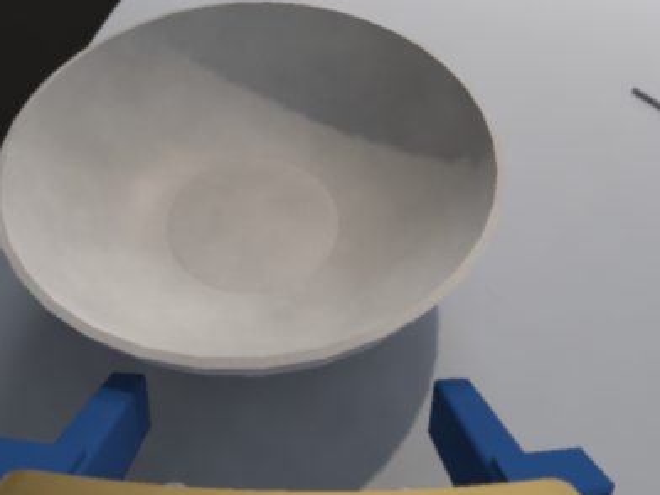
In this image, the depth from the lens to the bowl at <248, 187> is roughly 0.227 metres.
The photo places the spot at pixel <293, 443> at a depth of 0.168 metres.
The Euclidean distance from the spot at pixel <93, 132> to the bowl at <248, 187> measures 0.071 metres.
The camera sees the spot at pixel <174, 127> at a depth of 0.233 metres.
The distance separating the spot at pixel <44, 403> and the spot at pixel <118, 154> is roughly 0.109 metres.
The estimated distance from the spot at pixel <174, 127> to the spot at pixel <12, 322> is 0.112 metres.
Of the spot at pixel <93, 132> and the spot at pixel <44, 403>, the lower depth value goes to the spot at pixel <44, 403>.
